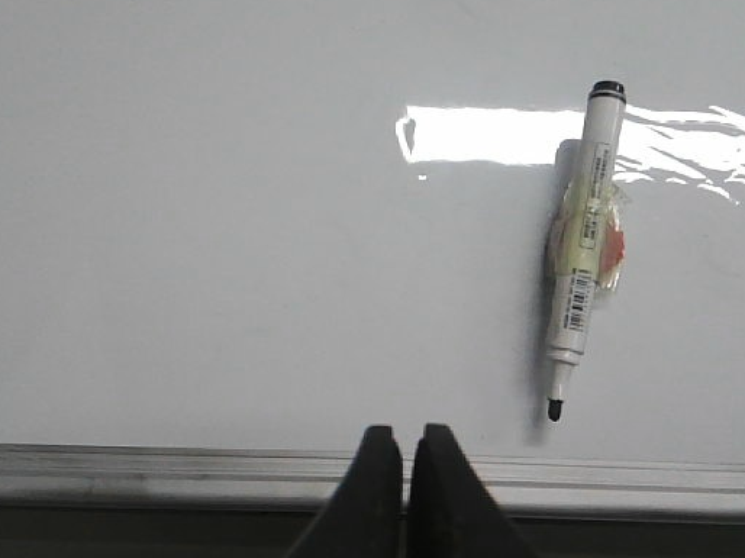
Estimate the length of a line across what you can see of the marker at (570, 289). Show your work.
True span ≈ 13.8 cm
Endpoints: (550, 417), (603, 81)
Span in the image = √((603 − 550)² + (417 − 81)²) = 340 px
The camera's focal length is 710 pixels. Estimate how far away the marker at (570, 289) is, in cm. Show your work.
Depth = focal length × true span ÷ span in the image = 710 × 13.8 ÷ 340 = 28.8 cm
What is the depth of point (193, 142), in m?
0.303
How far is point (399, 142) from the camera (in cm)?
31.1
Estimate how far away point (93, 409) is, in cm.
27.0
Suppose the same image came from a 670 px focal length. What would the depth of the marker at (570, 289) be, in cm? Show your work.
Depth = focal length × true span ÷ span in the image = 670 × 13.8 ÷ 340 = 27.2 cm
